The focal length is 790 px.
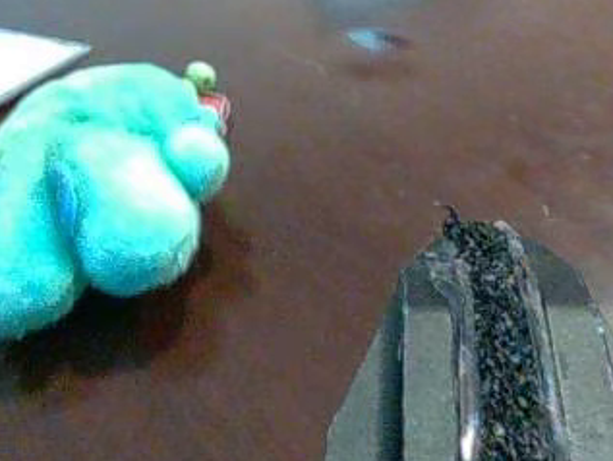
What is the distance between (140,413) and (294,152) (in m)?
0.106

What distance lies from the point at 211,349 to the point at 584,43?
19.0cm

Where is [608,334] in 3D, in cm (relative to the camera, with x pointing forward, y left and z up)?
(8.0, -3.1, -1.1)

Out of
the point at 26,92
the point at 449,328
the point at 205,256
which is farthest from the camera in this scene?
the point at 26,92

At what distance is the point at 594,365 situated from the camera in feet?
0.251

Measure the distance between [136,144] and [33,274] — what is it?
4.4 centimetres

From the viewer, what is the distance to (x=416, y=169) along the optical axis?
25.5 cm

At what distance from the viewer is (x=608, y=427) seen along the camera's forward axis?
7.1cm

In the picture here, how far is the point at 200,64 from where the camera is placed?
312mm

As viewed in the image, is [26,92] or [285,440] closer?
[285,440]

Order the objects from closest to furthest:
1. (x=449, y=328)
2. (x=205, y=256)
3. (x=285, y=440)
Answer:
1. (x=449, y=328)
2. (x=285, y=440)
3. (x=205, y=256)

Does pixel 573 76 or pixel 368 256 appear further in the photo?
pixel 573 76

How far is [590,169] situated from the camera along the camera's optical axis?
9.50 inches

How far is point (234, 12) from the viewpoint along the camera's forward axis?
0.362 m

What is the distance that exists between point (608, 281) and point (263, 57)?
178mm

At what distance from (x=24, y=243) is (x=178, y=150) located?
0.047m

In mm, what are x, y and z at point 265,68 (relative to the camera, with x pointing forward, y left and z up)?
(318, 16, 66)

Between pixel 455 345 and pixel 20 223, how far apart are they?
6.59 inches

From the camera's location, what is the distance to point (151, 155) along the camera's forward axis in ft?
0.746

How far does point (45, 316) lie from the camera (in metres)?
0.216

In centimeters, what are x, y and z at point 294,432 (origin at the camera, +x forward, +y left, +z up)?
(19.1, 0.2, -4.7)

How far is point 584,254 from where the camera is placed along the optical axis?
216 millimetres

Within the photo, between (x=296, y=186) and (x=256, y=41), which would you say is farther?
(x=256, y=41)
